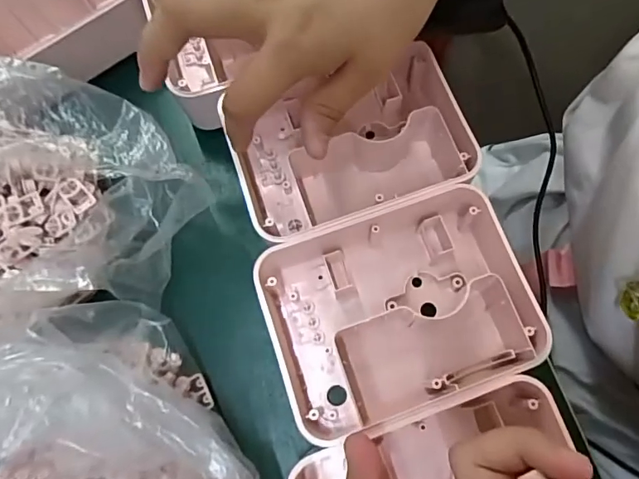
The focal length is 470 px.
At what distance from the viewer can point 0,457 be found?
168mm

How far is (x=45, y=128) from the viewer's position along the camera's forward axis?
0.827 feet

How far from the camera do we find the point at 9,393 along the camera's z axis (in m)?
0.183

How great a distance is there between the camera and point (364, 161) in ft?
0.955

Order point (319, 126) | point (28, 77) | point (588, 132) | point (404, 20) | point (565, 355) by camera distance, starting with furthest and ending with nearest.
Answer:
1. point (565, 355)
2. point (588, 132)
3. point (28, 77)
4. point (319, 126)
5. point (404, 20)

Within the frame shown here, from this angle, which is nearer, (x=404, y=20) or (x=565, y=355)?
(x=404, y=20)

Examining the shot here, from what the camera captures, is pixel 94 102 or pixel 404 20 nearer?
pixel 404 20

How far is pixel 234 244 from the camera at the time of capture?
0.937 feet

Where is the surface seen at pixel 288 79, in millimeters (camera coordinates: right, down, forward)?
(-14, -71, 211)

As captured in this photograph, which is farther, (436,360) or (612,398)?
(612,398)

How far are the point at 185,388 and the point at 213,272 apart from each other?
0.068 m

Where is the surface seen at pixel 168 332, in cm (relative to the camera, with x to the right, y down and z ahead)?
(-7.7, 4.8, 25.1)

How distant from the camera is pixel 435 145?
28.6 cm

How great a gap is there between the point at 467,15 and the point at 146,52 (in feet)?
0.531

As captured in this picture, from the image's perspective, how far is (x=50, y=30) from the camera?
0.322m

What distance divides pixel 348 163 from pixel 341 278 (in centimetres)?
7.2

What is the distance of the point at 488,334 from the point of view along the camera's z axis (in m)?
0.253

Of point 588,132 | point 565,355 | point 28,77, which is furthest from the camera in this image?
point 565,355

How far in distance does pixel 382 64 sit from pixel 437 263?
0.382 ft

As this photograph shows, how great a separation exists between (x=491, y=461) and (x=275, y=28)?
0.614 feet

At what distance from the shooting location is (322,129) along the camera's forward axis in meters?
0.226

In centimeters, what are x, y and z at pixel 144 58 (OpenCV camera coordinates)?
(-7.6, -7.9, 21.3)

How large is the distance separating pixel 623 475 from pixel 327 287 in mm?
280
